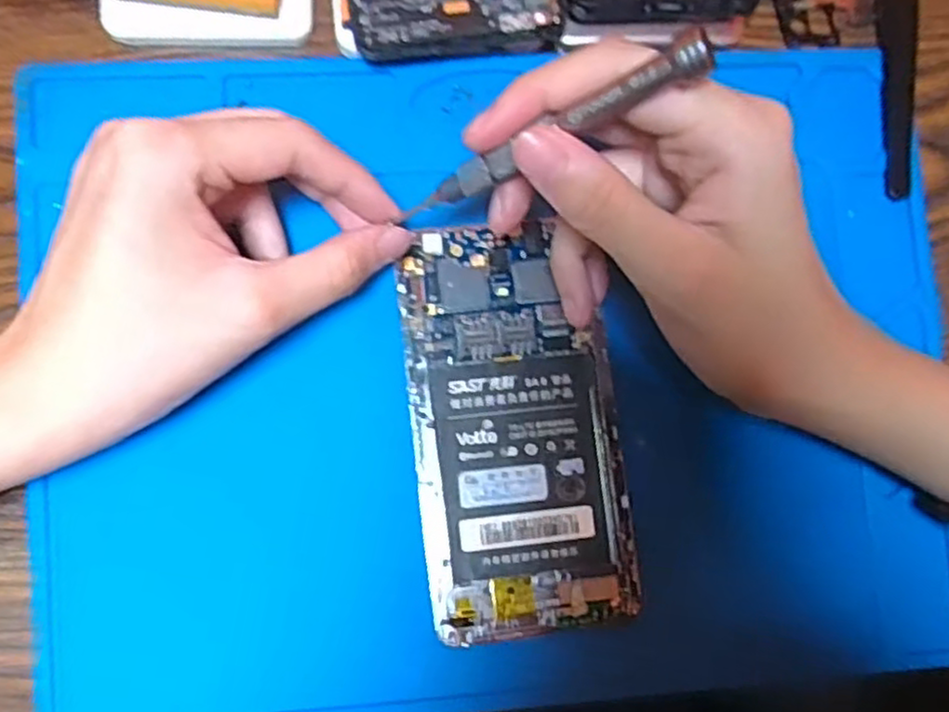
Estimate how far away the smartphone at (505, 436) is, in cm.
24.3
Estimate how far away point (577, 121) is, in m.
0.194
